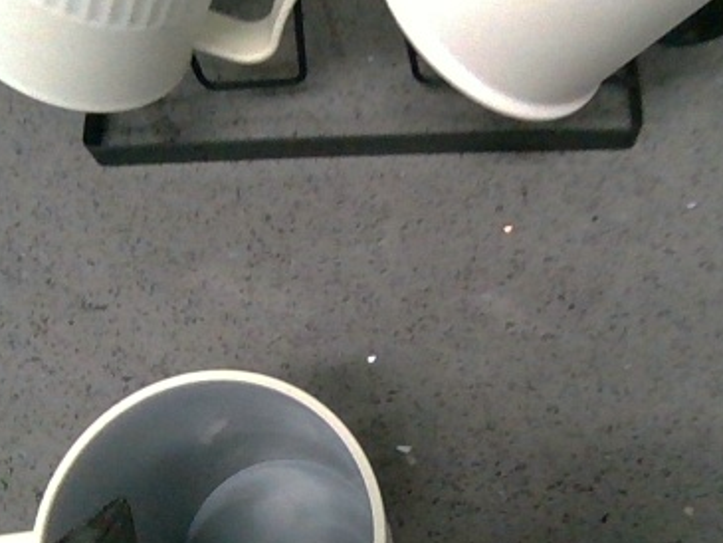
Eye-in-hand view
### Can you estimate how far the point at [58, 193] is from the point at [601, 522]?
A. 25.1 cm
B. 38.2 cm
A

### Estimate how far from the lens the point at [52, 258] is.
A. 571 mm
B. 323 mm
B

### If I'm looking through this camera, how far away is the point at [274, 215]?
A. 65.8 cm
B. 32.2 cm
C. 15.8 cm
B

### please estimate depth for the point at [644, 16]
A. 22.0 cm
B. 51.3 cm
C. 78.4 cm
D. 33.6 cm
A

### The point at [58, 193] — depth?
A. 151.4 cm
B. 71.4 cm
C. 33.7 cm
C

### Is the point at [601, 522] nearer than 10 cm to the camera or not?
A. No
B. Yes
A

